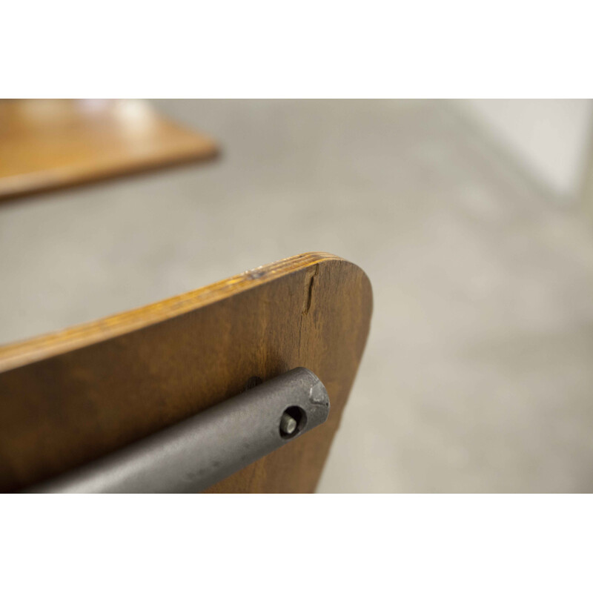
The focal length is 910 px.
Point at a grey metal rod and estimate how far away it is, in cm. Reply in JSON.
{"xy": [206, 442], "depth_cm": 33.1}
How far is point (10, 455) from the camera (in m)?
0.308
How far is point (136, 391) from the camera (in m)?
0.326
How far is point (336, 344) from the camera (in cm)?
38.7
